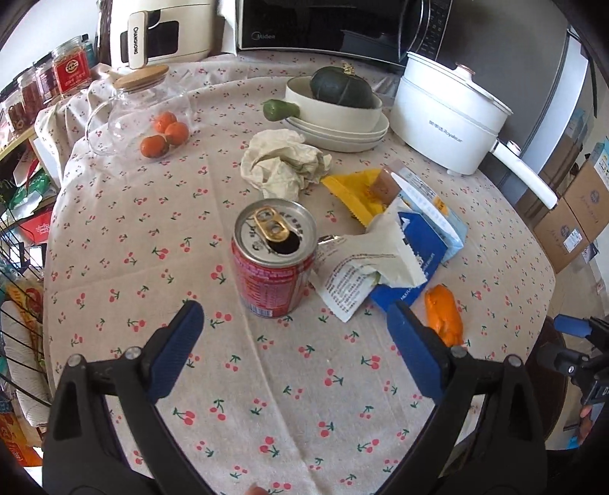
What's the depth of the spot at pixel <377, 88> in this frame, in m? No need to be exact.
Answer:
approx. 0.45 meters
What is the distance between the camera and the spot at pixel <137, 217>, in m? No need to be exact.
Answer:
approx. 0.22 meters
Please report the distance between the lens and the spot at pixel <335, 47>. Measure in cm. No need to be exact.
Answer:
approx. 33 centimeters
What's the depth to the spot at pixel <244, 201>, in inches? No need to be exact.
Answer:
approx. 10 inches
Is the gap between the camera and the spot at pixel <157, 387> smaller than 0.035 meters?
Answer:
nope
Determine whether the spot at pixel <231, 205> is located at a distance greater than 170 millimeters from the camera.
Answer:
yep
